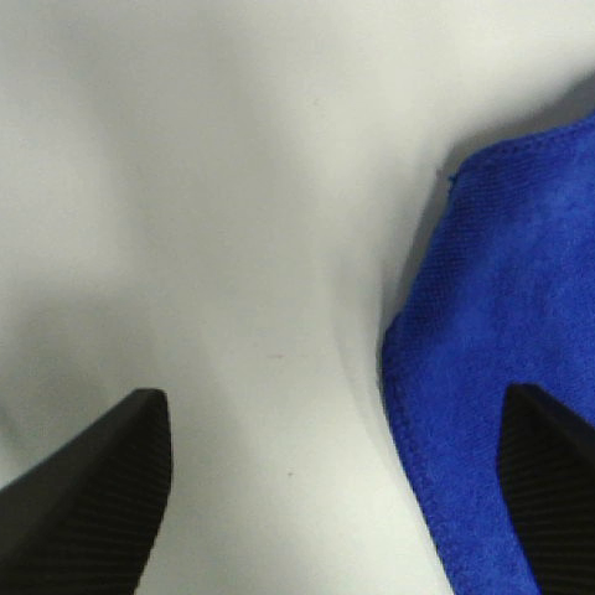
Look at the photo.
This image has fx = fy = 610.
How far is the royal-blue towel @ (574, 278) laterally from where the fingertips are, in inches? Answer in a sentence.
With respect to the gripper tips, the lateral displacement of the royal-blue towel @ (574, 278) is 2.7 inches right.
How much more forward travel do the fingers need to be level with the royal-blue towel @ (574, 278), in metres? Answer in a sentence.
Measured along the approach axis, the fingertips are short of the royal-blue towel @ (574, 278) by 0.057 metres.
